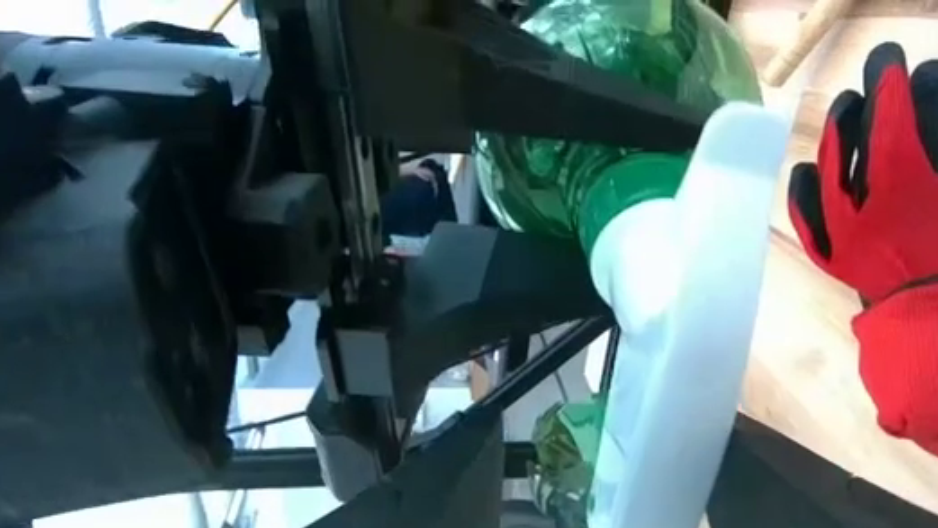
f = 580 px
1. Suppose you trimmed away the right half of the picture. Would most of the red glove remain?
no
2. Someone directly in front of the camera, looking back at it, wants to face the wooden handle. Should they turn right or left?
left
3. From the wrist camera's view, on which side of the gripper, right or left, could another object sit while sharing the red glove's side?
right
